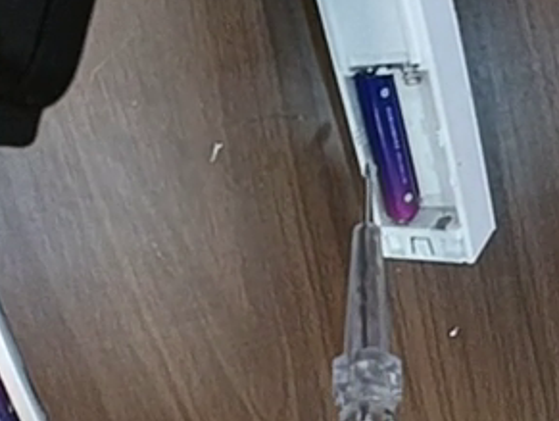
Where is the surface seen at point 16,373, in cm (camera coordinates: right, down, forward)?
(-9.9, 6.3, 22.9)

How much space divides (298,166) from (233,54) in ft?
0.131

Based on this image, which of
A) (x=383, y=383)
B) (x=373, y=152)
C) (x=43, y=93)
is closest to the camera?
(x=43, y=93)

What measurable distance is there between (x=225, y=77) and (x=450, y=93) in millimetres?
72

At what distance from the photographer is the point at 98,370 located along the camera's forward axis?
0.226 meters

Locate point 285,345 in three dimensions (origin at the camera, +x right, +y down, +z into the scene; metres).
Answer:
(0.001, 0.046, 0.219)

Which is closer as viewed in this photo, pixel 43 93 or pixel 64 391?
pixel 43 93

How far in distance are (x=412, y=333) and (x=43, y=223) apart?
12.9 cm

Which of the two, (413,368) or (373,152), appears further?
(413,368)

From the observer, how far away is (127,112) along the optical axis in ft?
0.659

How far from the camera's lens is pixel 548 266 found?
209 mm

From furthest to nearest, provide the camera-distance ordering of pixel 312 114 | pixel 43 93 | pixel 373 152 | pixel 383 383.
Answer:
1. pixel 312 114
2. pixel 373 152
3. pixel 383 383
4. pixel 43 93

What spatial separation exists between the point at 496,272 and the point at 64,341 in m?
0.152

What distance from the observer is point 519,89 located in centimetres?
19.3

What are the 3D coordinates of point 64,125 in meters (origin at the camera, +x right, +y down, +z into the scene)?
(-0.070, -0.026, 0.203)

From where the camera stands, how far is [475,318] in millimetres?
214

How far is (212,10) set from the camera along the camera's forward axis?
19.1 centimetres

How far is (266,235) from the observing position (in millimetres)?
209

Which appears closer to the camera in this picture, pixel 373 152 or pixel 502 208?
pixel 373 152

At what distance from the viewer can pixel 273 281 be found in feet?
0.700

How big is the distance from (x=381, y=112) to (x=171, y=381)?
123 millimetres

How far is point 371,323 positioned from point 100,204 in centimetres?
12.2

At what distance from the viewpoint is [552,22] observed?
0.187 metres
